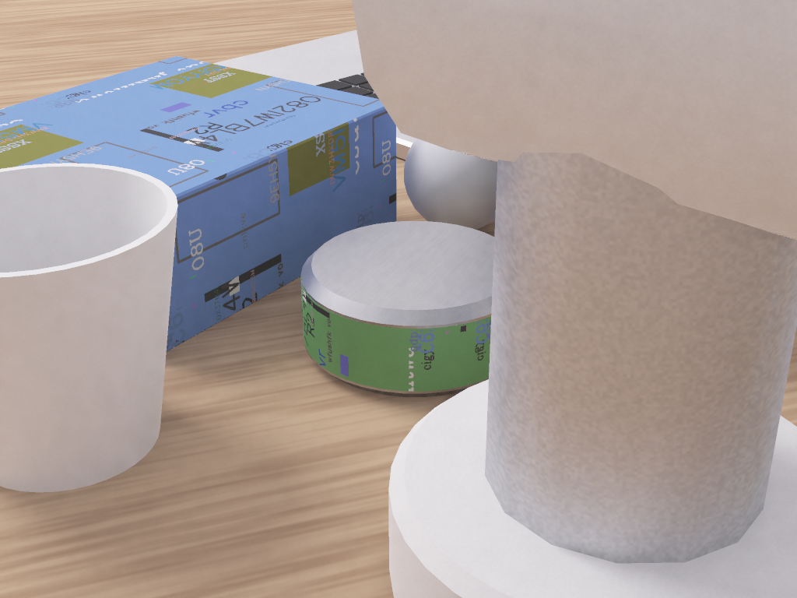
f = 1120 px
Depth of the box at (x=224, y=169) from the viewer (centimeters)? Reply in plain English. Looks like 43.3cm.
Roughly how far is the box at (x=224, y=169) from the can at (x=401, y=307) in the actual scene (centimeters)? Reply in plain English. It's about 9.9cm.
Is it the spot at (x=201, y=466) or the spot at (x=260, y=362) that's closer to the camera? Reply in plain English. It's the spot at (x=201, y=466).
